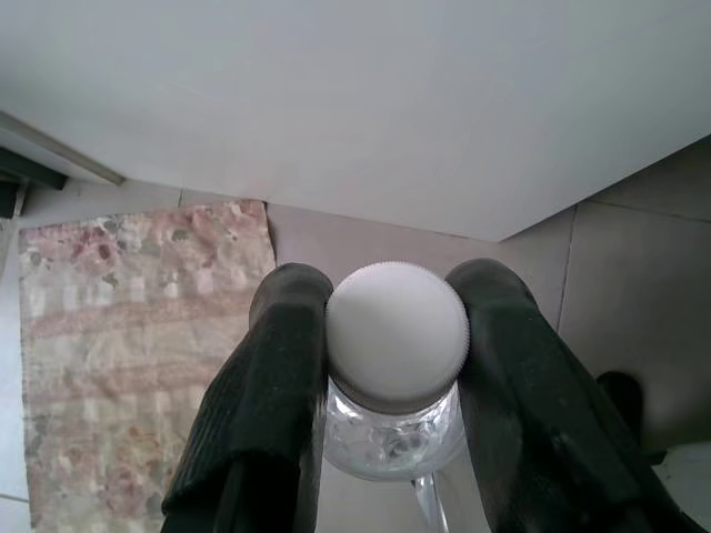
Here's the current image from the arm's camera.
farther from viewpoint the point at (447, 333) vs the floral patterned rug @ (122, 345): The floral patterned rug @ (122, 345).
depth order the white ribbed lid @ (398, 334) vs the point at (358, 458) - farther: The point at (358, 458).
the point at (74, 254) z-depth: 68.6 centimeters.
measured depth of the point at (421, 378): 7.5 centimeters.
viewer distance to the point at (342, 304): 8.1 centimeters.
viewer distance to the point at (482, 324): 7.3 centimeters.
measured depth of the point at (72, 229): 69.1 centimeters.
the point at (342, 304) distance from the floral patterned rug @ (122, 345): 69.4 centimeters.
